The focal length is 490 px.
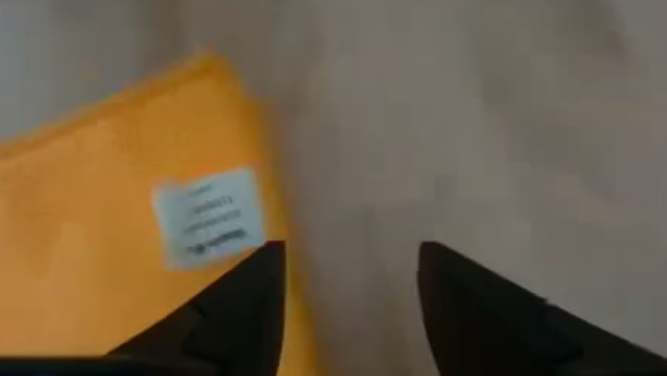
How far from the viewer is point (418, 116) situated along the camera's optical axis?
0.468 ft

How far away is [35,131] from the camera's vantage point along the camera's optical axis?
0.146 metres

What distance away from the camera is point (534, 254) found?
0.129 metres

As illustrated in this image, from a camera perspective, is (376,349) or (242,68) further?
(242,68)

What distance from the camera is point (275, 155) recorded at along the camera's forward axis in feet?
0.464

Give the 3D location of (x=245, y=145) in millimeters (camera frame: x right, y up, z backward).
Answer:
(-26, 12, -141)

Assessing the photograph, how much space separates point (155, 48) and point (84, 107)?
2.9 cm

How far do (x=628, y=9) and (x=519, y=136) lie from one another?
0.055 m

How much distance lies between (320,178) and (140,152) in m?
0.054

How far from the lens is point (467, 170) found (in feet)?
0.448

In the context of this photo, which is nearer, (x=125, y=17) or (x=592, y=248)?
(x=592, y=248)

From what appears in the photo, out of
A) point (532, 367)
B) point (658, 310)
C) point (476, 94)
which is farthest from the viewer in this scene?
point (476, 94)

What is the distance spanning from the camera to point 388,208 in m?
0.135

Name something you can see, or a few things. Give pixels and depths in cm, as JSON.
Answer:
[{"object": "white sewn label", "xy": [206, 217], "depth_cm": 13.6}]

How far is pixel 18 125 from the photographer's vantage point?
15.0cm

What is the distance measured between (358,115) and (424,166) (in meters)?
0.025

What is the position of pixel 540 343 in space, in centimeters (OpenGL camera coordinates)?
(2.7, -2.0, -6.4)

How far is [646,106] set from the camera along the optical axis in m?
0.139
